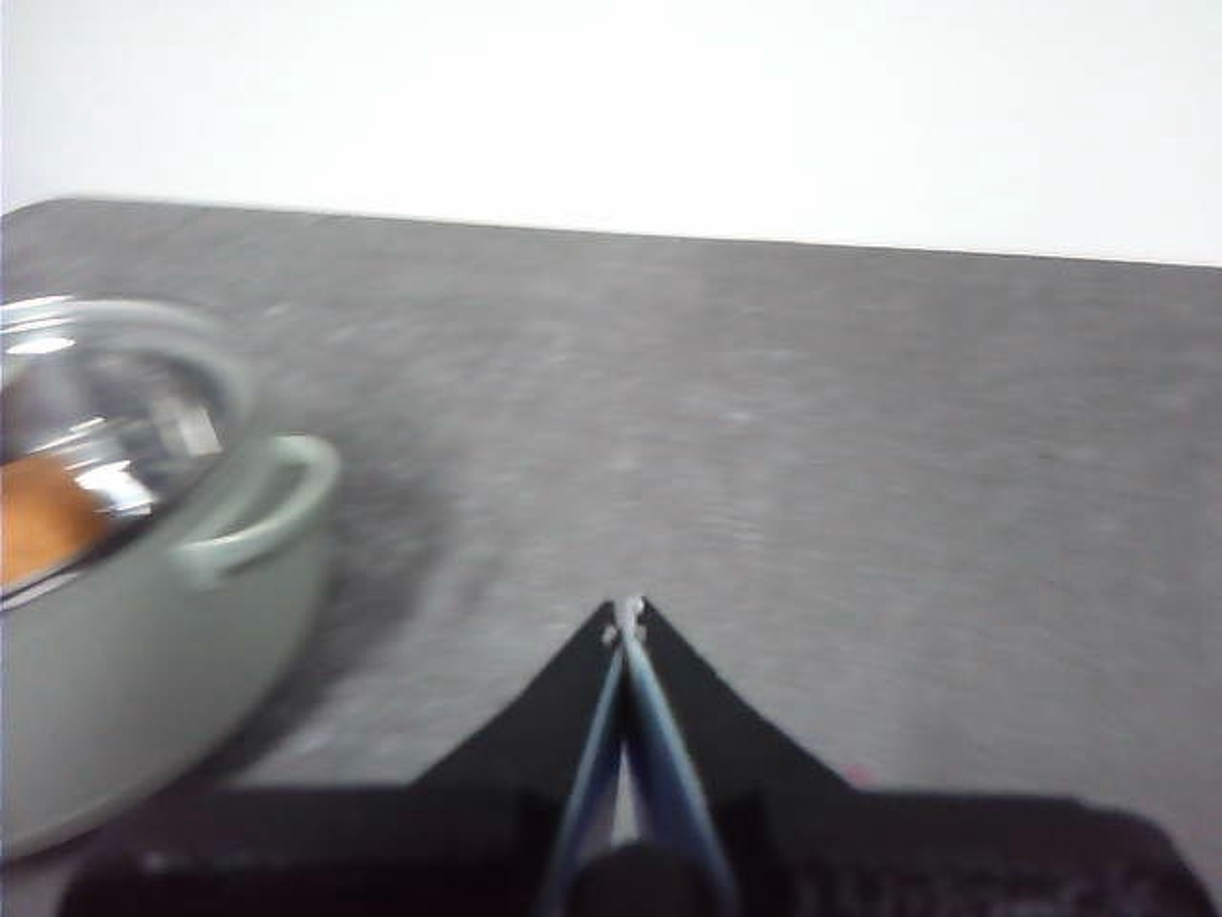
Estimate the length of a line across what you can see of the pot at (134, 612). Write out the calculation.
Actual size ≈ 22.3 cm
Edge pixels: (170, 304), (170, 780)
Apparent size = 780 - 304 = 476 px
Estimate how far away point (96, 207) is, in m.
0.935
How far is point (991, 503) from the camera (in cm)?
49.3
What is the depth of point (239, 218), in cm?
88.9
